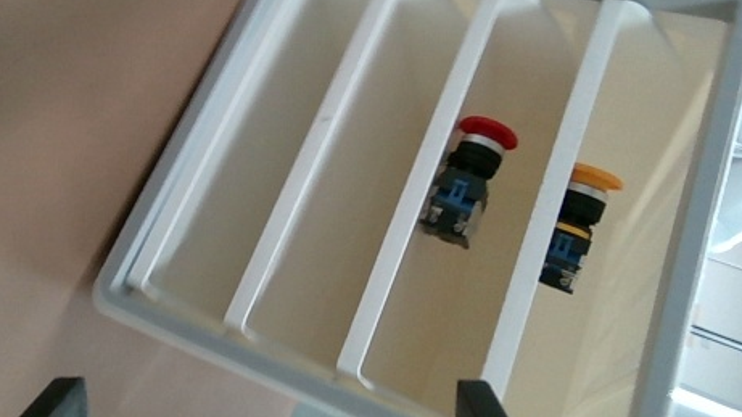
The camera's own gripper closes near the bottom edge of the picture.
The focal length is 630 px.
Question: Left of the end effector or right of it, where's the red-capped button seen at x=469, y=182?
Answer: For the red-capped button seen at x=469, y=182, it's right.

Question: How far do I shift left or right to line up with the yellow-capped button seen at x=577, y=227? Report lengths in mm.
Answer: Close to 169 mm to the right.

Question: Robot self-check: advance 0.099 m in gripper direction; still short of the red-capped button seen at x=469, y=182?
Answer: yes

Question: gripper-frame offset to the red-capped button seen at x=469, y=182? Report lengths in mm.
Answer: Move the gripper 105 mm to the right, 41 mm up and 217 mm forward.

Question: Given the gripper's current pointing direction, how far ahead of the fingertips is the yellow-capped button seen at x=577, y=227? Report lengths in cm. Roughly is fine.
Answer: Looks like 21 cm.

